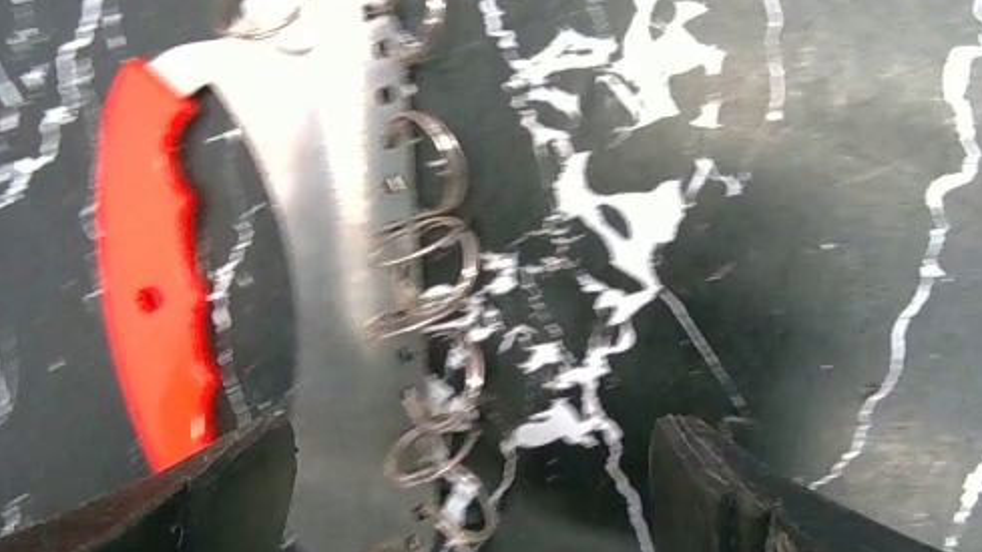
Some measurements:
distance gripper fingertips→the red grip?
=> 10.5 cm
